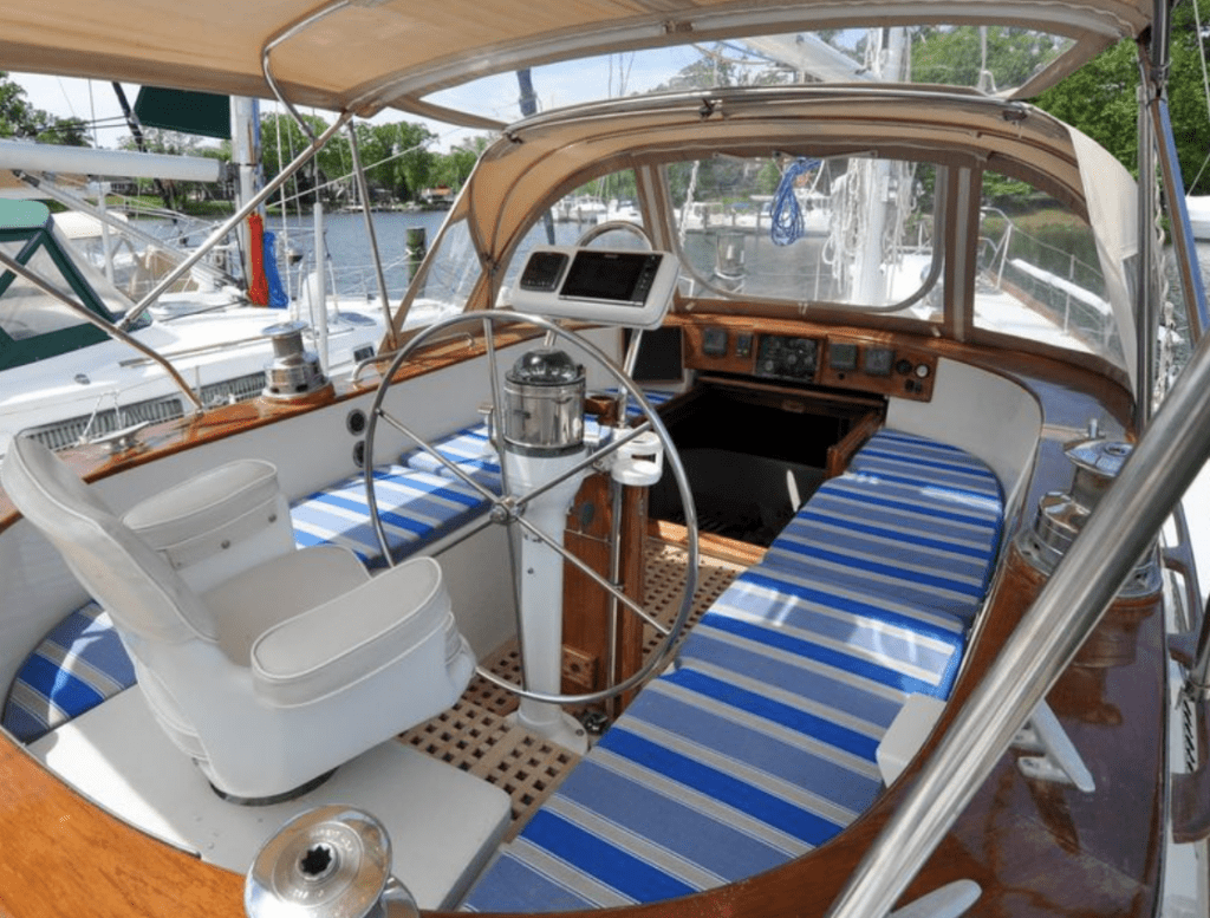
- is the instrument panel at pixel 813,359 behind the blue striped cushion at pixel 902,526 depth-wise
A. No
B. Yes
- B.
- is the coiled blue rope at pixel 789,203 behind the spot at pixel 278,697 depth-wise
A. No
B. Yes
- B.
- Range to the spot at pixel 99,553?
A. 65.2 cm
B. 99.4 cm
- B.
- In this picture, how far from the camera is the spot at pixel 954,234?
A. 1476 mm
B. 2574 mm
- B.
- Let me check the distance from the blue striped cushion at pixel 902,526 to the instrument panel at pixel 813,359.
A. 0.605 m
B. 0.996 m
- B.
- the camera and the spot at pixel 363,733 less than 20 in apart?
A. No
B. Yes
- A.
